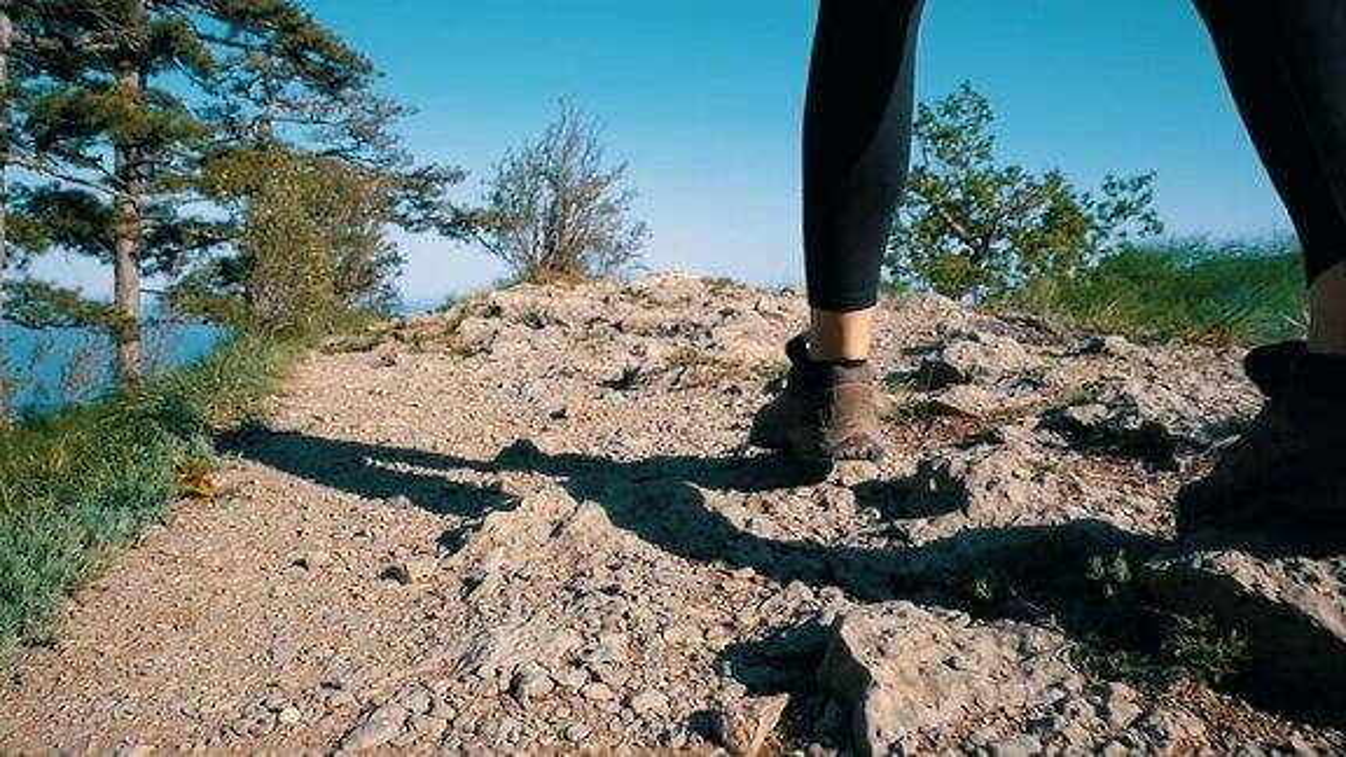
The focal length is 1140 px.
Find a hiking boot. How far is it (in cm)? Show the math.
Location: (821, 412)
Endpoints: (762, 407), (877, 417)
Size in pixels = √((877 - 762)² + (417 - 407)²) = 115 px
Actual size ≈ 19.2 cm
Distance from the camera = focal length × actual size / size in pixels = 1140 × 19.2 / 115 = 190.3 cm
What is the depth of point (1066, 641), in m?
1.372
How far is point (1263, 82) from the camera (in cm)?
127.4
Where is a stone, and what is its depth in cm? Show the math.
Location: (982, 484)
Endpoints: (910, 487), (1055, 482)
Size in pixels = √((1055 - 910)² + (487 - 482)²) = 145 px
Actual size ≈ 22.8 cm
Distance from the camera = focal length × actual size / size in pixels = 1140 × 22.8 / 145 = 179.3 cm
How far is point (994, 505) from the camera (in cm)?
172.9
